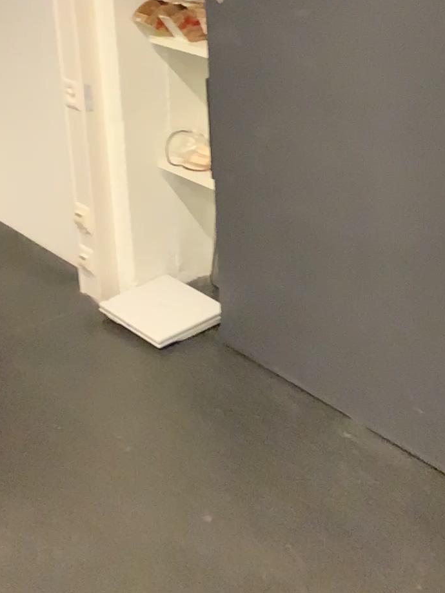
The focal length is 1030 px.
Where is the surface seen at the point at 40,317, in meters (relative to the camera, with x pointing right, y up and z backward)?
(-0.57, -0.06, -3.31)

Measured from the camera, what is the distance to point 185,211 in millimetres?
3412

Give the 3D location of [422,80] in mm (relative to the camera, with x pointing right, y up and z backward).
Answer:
(423, 455, -2117)

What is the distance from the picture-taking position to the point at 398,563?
222 centimetres

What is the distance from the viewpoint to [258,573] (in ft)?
7.27

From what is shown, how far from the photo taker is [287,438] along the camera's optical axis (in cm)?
265

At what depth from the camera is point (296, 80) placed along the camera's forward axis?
2.45 m

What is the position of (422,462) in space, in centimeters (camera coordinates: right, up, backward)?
(48, -40, -249)

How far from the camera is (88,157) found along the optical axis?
3215 mm

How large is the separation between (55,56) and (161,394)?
47.0 inches

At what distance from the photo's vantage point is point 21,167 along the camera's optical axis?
377cm

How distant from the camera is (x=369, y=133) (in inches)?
90.6

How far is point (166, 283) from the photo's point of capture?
3392mm
